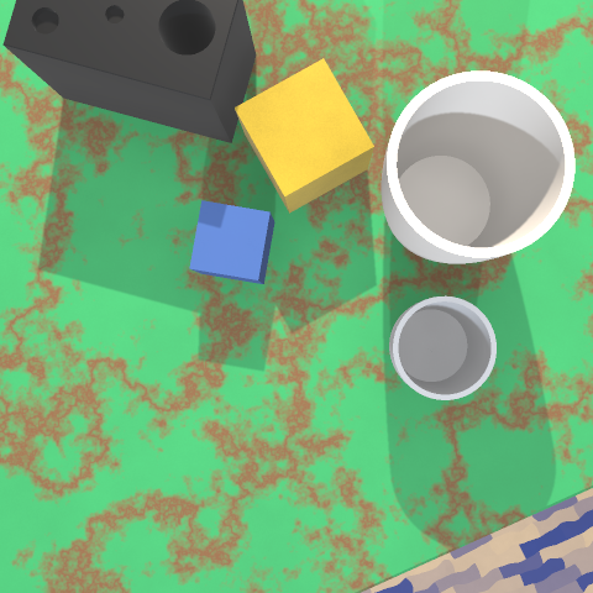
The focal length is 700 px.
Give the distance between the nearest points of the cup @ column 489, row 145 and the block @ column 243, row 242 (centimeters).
5.5cm
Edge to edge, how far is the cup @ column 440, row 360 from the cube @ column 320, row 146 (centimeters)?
7.5cm
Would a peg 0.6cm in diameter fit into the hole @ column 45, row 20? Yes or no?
yes
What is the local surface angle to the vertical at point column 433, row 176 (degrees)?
90 deg
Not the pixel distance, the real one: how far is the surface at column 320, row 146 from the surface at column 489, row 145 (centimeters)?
8.6cm
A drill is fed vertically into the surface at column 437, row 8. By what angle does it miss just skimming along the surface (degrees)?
90 deg
